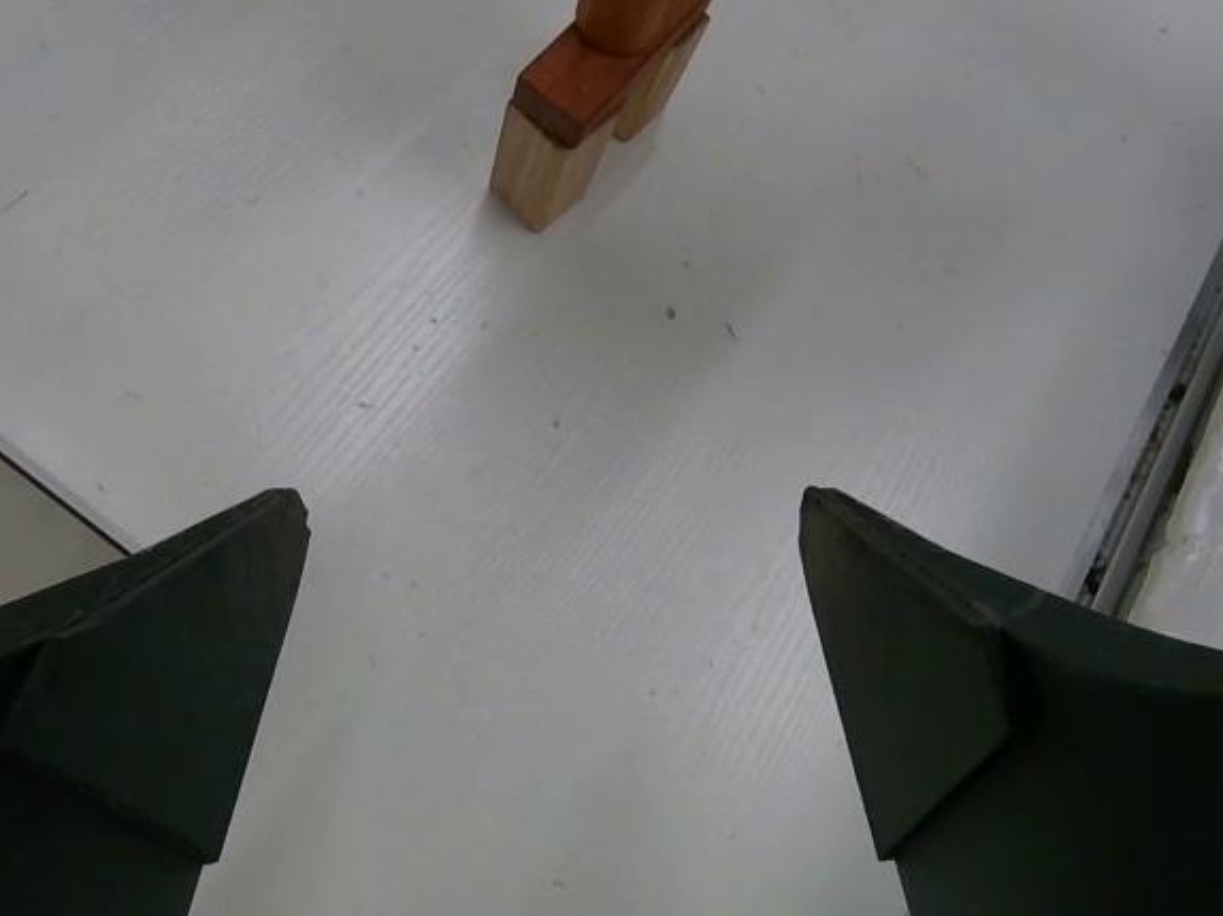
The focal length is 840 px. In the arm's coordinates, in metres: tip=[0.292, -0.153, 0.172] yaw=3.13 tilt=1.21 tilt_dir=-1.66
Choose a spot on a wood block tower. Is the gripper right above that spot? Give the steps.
Wood block tower: pixel (604, 79)
Where the gripper would land: (473, 600)
Offset right in the picture: about 0.033 m
Offset up in the picture: about 0.168 m
Picture right, in the arm's axes = (cos(yaw), sin(yaw)) = (cos(3.13), sin(3.13)) = (-1.000, 0.012)
Picture up, in the arm's axes = (-sin(yaw), cos(yaw)) = (-0.012, -1.000)
Move = offset right * picture right + offset up * picture up = 0.033 * (-1.000, 0.012) + 0.168 * (-0.012, -1.000) = (-0.035, -0.168) m
New position = tip + move = (0.292, -0.153) + (-0.035, -0.168) = (0.257, -0.321) m
Length of the move = sqrt((-0.035)^2 + (-0.168)^2) = 0.172 m
Lined up (within 0.02 m)? 0.172 >= 0.02, so no
